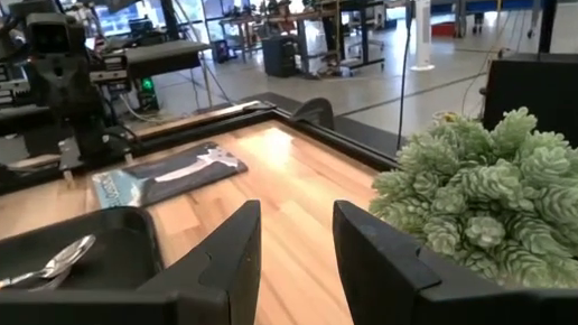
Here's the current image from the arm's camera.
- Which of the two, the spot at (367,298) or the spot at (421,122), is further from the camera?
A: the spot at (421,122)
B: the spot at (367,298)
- A
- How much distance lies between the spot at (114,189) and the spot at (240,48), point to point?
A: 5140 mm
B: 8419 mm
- A
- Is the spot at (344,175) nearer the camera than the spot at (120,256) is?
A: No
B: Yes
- A
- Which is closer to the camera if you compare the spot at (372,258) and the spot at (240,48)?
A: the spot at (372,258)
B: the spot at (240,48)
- A
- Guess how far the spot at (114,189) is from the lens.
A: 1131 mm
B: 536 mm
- B
